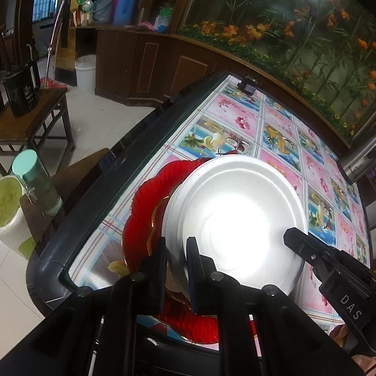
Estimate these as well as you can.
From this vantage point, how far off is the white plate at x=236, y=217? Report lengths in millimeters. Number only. 157
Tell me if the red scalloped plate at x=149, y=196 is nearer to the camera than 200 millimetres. Yes
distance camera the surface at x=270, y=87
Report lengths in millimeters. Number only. 1044
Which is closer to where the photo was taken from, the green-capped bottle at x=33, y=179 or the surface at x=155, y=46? green-capped bottle at x=33, y=179
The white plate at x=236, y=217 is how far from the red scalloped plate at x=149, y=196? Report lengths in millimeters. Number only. 82
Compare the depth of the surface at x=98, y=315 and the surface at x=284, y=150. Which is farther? surface at x=284, y=150
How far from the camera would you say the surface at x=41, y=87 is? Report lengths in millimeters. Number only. 1240
